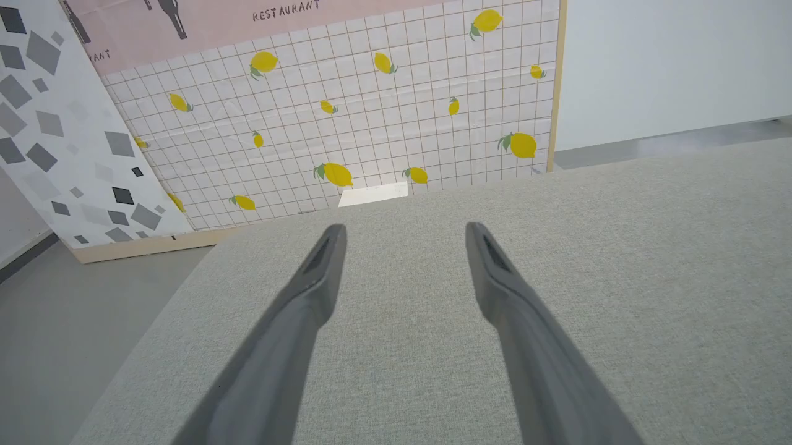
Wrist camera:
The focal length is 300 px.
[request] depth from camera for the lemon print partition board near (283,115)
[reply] 88.2 cm
